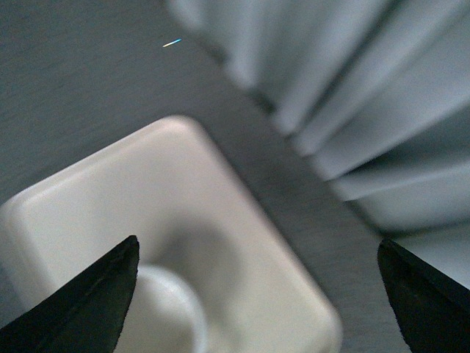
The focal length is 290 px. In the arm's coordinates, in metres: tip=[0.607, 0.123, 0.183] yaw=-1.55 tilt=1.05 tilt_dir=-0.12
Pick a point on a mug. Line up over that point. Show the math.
Mug: at (172, 309)
Where the gripper would land: (187, 306)
Offset right in the image ≈ -0.014 m
Offset up in the image ≈ -0.003 m
Image right, in the arm's axes = (cos(yaw), sin(yaw)) = (cos(-1.55), sin(-1.55)) = (0.021, -1.000)
Image up, in the arm's axes = (-sin(yaw), cos(yaw)) = (1.000, 0.021)
Move = offset right × image right + offset up × image up = -0.014 × (0.021, -1.000) + (-0.003) × (1.000, 0.021) = (-0.003, 0.014) m
New position = tip + move = (0.607, 0.123) + (-0.003, 0.014) = (0.604, 0.137) m
Length of the move = √((-0.003)² + 0.014²) = 0.014 m
Already lined up (within 0.02 m)? 0.014 < 0.02, so yes
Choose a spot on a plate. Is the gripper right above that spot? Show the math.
Plate: at (146, 191)
Where the gripper would land: (187, 306)
Offset right in the image ≈ -0.055 m
Offset up in the image ≈ 0.108 m
Image right, in the arm's axes = (cos(yaw), sin(yaw)) = (cos(-1.55), sin(-1.55)) = (0.021, -1.000)
Image up, in the arm's axes = (-sin(yaw), cos(yaw)) = (1.000, 0.021)
Move = offset right × image right + offset up × image up = -0.055 × (0.021, -1.000) + 0.108 × (1.000, 0.021) = (0.107, 0.057) m
New position = tip + move = (0.607, 0.123) + (0.107, 0.057) = (0.714, 0.180) m
Length of the move = √(0.107² + 0.057²) = 0.121 m
Lined up (within 0.02 m)? 0.121 ≥ 0.02, so no
